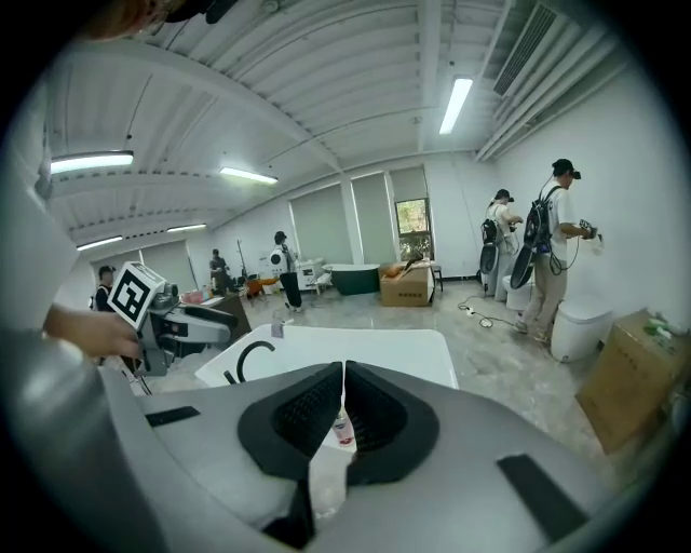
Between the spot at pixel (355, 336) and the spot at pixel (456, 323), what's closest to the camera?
spot at pixel (355, 336)
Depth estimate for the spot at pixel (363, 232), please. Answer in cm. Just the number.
396
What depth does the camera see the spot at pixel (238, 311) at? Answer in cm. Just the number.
210
